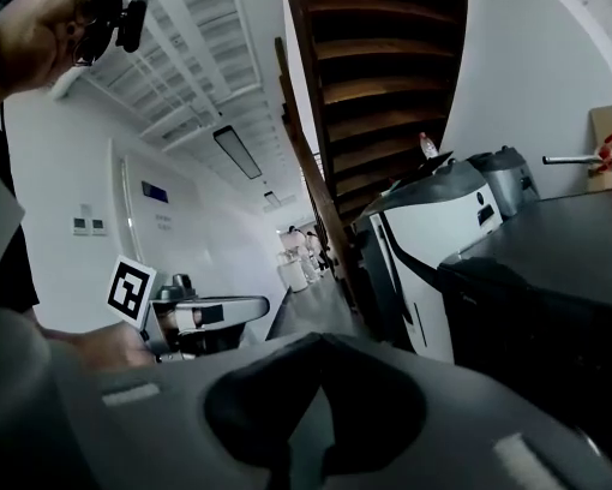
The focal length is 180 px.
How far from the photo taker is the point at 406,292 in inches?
29.18

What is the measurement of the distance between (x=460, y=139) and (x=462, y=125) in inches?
5.46

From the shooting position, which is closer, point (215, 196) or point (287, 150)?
point (215, 196)

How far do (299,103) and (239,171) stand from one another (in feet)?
6.287

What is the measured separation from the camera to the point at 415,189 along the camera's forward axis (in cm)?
59.0

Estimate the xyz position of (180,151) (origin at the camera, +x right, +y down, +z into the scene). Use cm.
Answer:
(-145.0, -105.4, 173.8)

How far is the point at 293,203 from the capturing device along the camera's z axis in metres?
4.771

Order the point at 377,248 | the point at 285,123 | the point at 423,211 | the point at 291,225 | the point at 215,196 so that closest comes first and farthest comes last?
the point at 423,211 < the point at 377,248 < the point at 285,123 < the point at 215,196 < the point at 291,225

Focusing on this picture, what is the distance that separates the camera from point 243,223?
312.2 cm

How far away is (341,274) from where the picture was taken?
1.956 m

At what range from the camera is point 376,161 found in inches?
60.58

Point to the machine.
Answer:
(586, 262)

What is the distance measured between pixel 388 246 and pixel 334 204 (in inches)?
40.21

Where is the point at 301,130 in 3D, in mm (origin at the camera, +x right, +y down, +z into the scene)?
(-53, -1080, 1544)

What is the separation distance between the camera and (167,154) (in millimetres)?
1462

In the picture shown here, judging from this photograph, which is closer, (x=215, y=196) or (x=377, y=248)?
(x=377, y=248)

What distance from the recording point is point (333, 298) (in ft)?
9.815

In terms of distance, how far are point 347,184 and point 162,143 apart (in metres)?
1.881
